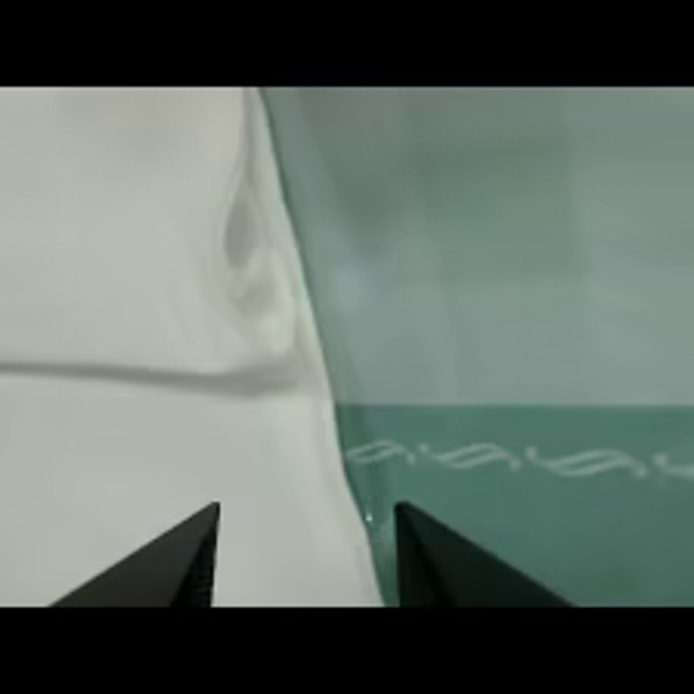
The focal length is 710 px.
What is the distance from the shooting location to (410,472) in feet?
0.852

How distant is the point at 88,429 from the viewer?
0.355 m

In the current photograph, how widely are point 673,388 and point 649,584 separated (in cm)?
6.8

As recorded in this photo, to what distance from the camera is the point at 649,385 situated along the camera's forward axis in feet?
0.659

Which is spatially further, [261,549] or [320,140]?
[261,549]

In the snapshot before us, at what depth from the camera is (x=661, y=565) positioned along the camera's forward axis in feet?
0.729

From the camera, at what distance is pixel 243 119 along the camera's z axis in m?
0.231

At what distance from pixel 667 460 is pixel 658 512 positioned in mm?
19

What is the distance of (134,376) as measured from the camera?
323 millimetres

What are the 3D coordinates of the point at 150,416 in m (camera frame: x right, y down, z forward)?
(-0.070, 0.014, 0.327)

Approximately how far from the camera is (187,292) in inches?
11.10

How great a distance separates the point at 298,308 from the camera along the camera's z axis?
0.255m

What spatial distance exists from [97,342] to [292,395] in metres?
0.105

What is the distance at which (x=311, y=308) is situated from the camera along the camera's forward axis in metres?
0.252

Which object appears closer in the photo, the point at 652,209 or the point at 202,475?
the point at 652,209

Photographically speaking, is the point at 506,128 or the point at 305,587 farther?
the point at 305,587

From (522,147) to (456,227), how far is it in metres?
0.029

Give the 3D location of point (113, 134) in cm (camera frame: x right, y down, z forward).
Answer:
(-7.0, -9.3, 26.3)

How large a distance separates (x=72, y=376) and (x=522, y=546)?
0.723ft

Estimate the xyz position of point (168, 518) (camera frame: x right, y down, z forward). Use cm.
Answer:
(-6.6, 6.6, 35.2)
